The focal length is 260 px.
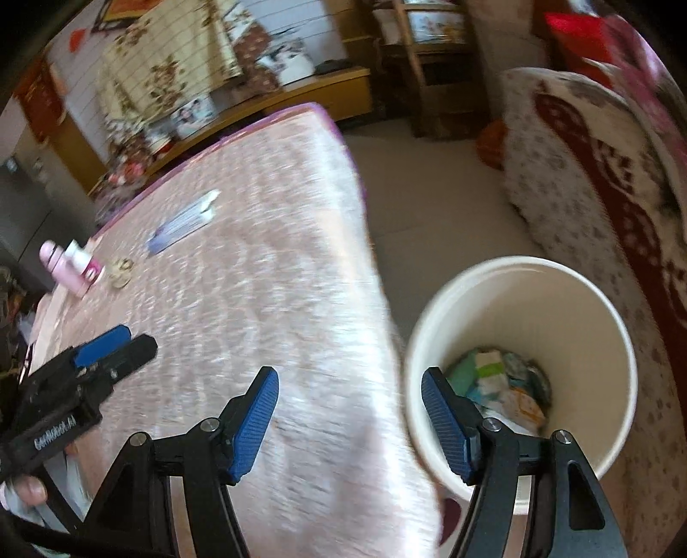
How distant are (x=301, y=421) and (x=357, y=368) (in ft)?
0.153

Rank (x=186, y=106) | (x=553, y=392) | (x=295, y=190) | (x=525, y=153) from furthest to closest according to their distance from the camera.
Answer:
(x=186, y=106), (x=525, y=153), (x=553, y=392), (x=295, y=190)

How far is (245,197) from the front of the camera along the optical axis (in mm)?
307

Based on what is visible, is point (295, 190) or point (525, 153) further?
point (525, 153)

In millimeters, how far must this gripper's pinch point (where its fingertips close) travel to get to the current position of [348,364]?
29

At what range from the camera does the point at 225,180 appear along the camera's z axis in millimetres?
368

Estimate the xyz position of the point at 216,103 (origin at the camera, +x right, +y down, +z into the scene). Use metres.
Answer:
(-0.749, -1.170, 1.069)

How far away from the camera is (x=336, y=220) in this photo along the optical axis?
236 millimetres

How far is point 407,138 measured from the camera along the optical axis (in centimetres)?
113.6

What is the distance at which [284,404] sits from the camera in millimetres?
154

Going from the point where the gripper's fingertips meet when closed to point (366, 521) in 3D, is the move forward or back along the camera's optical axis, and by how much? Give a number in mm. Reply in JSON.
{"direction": "back", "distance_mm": 24}

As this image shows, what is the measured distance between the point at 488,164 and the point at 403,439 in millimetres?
1142

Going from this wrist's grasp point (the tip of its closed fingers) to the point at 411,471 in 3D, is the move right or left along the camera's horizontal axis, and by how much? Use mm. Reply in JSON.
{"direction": "right", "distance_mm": 37}

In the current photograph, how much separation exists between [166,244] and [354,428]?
1.123ft

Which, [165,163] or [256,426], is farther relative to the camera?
[165,163]

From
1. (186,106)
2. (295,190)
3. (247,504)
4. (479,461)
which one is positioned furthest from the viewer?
(186,106)

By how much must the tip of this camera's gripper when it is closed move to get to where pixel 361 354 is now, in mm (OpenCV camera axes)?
(9, -6, 33)

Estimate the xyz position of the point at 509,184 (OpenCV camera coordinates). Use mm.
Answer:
(533, -393, 681)

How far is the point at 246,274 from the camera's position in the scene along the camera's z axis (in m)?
0.225

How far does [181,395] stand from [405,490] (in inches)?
7.01

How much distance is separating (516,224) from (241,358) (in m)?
0.868

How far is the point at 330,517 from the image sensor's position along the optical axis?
0.111 m

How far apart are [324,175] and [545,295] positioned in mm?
306

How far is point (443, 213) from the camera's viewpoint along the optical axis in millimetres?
809

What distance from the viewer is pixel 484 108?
0.881m

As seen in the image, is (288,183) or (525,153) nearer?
(288,183)

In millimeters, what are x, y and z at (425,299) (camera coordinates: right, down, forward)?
(209, -15, 675)
